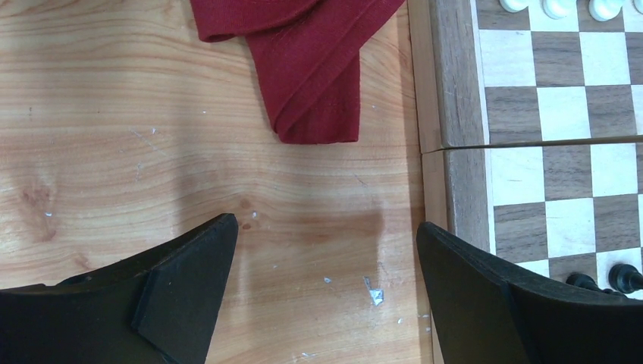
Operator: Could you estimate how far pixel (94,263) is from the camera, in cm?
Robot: 15.1 cm
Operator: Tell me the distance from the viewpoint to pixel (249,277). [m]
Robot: 0.165 m
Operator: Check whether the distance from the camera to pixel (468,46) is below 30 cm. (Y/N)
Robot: Y
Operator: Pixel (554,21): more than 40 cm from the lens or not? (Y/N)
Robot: N
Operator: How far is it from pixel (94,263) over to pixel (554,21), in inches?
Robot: 10.3 in
